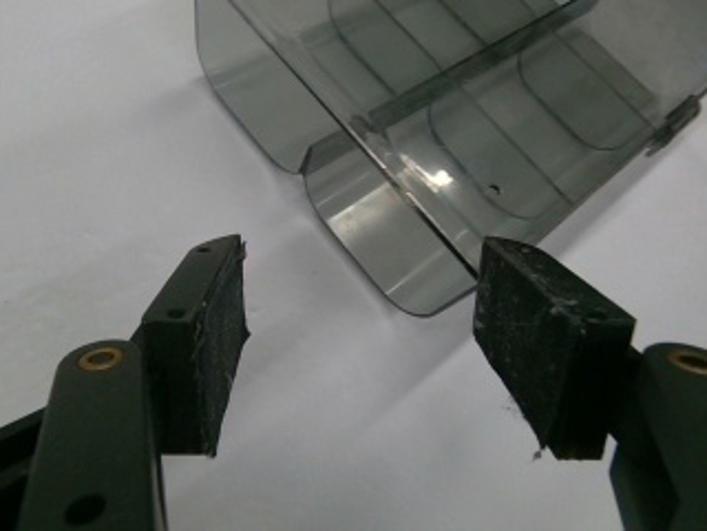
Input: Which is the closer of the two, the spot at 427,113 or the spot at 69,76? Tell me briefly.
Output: The spot at 69,76, by the look of it.
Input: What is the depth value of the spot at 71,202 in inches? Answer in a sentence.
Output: I'd estimate 5.2 in.
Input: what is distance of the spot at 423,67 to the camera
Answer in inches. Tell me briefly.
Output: Roughly 7.7 in from the viewpoint.
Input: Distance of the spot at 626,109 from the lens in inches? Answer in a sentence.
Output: It's about 8.7 in away.
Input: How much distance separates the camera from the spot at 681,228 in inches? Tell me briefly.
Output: Somewhere near 8.1 in.
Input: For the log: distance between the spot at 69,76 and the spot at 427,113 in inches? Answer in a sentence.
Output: That's roughly 4.9 in.
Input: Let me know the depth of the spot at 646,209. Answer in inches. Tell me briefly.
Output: About 8.1 in from the camera.
